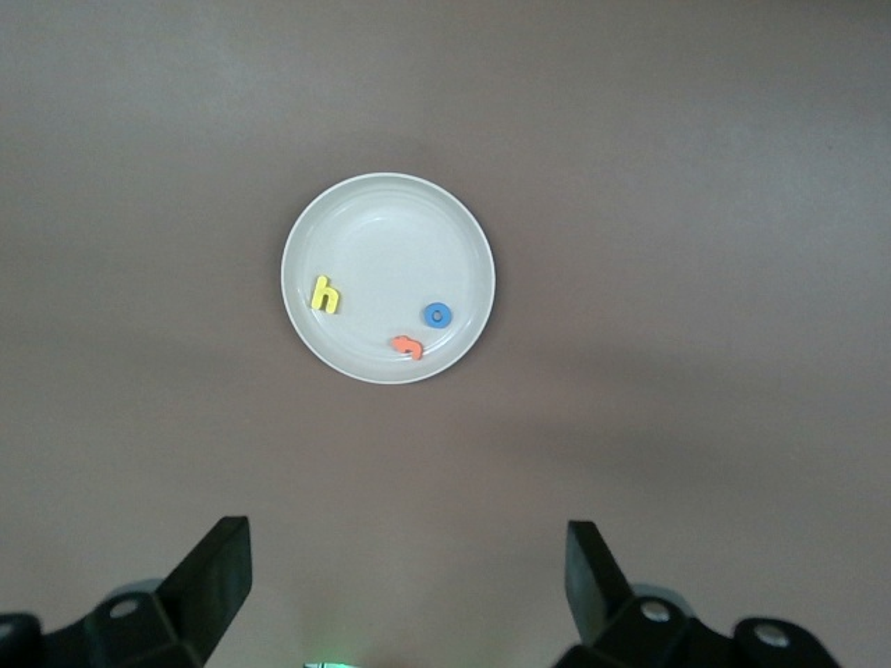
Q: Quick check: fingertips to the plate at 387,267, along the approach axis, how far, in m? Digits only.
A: 0.366
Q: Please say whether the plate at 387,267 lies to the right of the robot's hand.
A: nope
